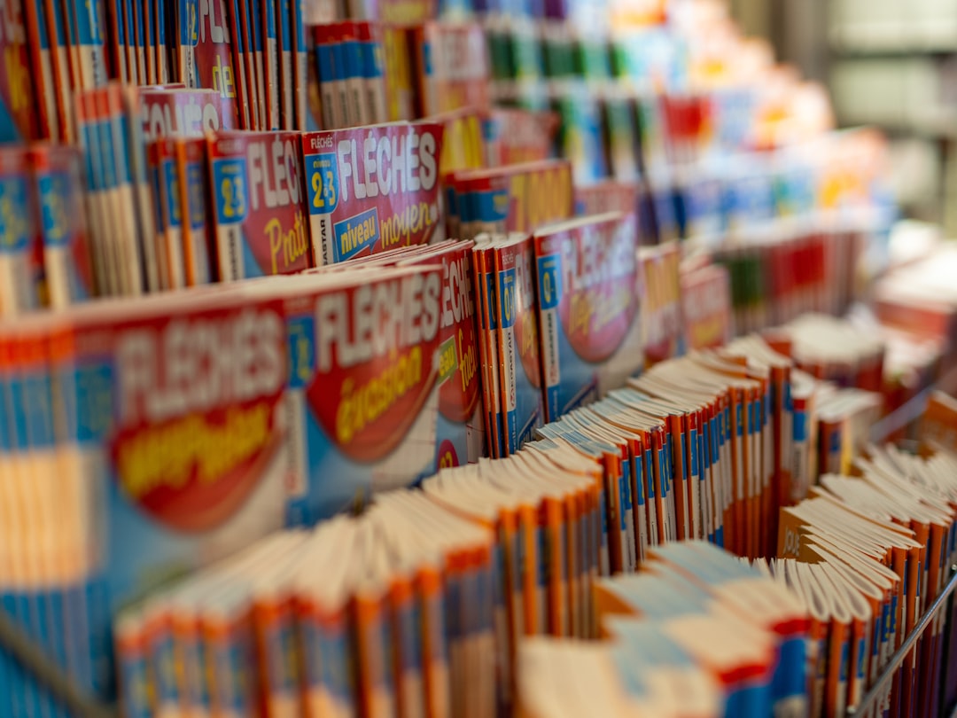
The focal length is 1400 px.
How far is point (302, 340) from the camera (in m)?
0.843
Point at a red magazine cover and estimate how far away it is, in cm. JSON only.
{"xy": [258, 203], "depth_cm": 91.4}
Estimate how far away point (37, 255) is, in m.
0.812
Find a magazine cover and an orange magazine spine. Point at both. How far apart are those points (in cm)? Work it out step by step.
Magazine cover: pixel (176, 428), depth ≈ 78.4 cm
Orange magazine spine: pixel (556, 567), depth ≈ 87.9 cm
Difference in the image plane ≈ 23.6 cm
Depth difference = 87.9 − 78.4 = 9.5 cm
Straight-line distance = √(difference in the image plane² + depth difference²) = √(23.6² + 9.5²) = 25.4 cm
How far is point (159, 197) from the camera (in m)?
0.856
